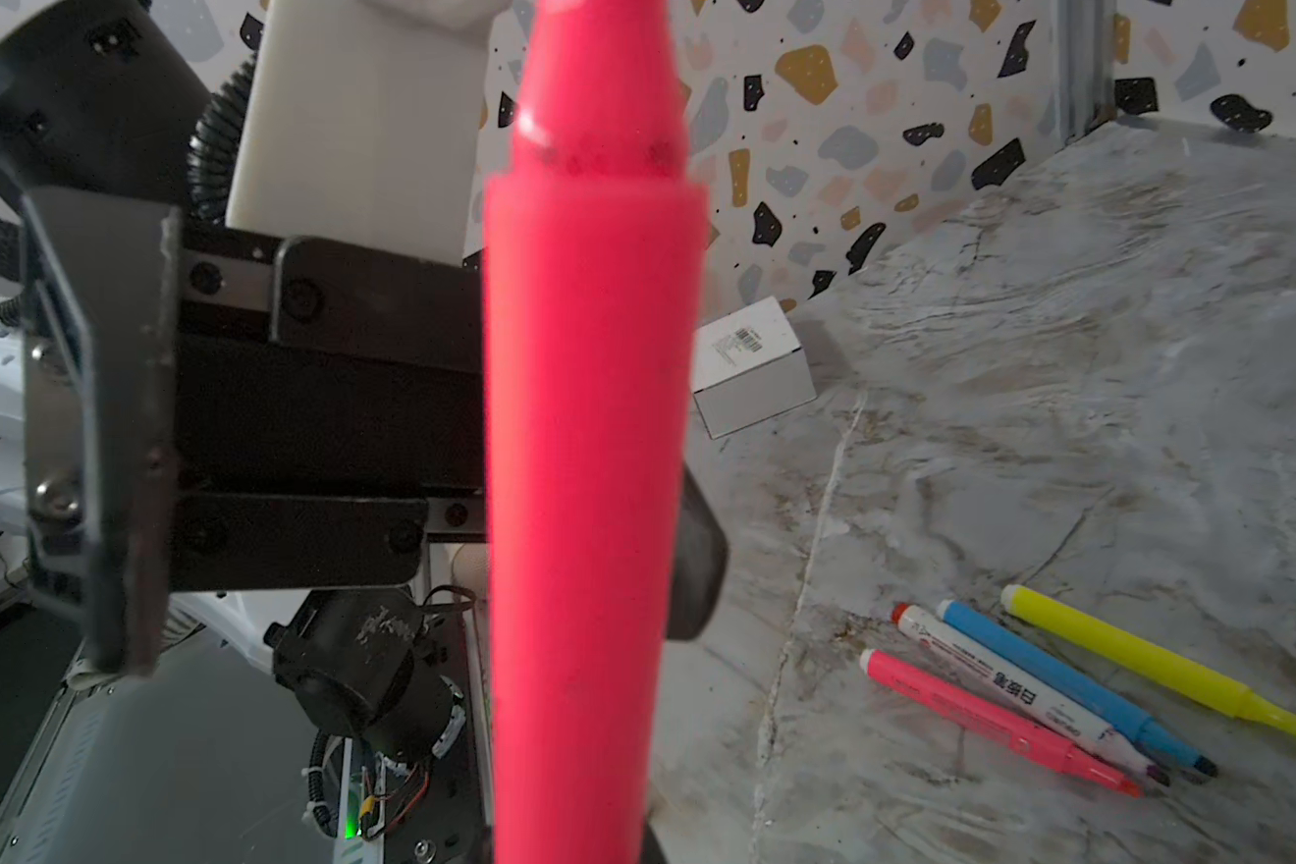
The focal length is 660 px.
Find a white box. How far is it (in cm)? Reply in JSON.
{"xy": [749, 356], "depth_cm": 54.0}
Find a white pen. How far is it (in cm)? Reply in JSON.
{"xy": [992, 672], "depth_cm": 33.0}
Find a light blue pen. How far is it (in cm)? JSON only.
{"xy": [1122, 713], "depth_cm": 29.6}
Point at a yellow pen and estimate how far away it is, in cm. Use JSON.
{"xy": [1175, 672], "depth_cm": 29.8}
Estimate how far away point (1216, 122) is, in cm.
56.0
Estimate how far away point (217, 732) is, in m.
0.61
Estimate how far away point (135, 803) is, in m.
0.60
